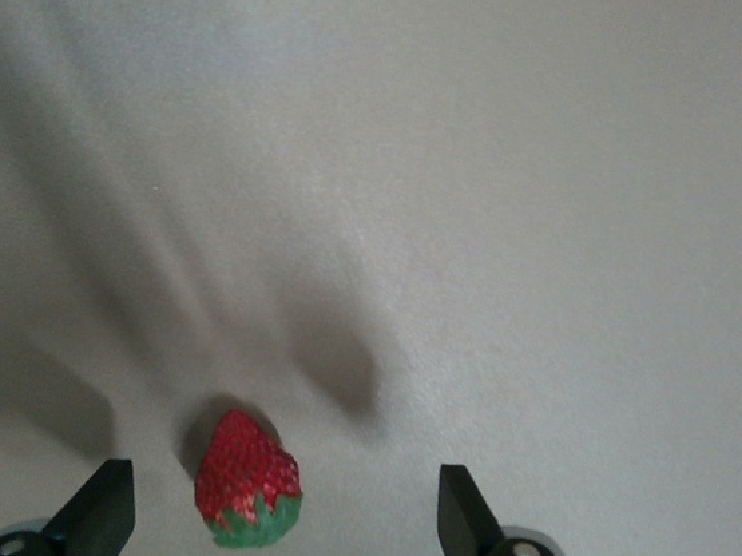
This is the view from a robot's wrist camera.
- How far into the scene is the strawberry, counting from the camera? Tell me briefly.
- Estimated at 14.3 cm.
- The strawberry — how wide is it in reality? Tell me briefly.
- Best guess: 3.3 cm.
